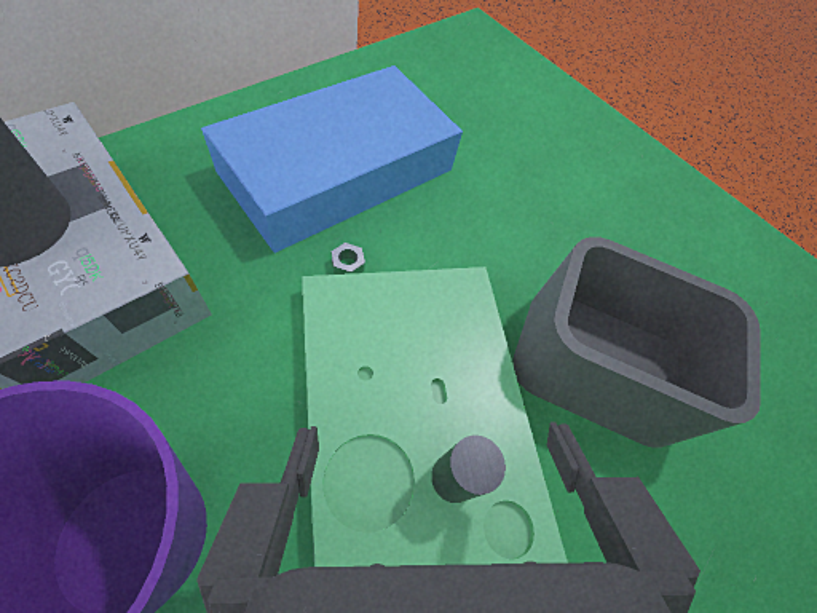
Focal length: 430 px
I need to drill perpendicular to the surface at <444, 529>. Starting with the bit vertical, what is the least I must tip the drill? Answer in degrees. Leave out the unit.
0
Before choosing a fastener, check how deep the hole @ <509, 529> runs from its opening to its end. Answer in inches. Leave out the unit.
0.2
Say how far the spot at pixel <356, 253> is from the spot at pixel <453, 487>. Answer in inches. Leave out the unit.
6.0
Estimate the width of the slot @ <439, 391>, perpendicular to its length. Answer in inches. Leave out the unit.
0.3
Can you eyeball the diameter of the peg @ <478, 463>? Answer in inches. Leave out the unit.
0.9
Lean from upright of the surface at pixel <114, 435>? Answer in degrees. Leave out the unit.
9
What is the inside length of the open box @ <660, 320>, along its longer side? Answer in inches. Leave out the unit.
3.6
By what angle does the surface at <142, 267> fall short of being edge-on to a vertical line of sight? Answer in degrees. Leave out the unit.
90
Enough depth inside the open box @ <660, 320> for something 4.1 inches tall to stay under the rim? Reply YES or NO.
NO
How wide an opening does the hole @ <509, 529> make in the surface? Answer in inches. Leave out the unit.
1.0
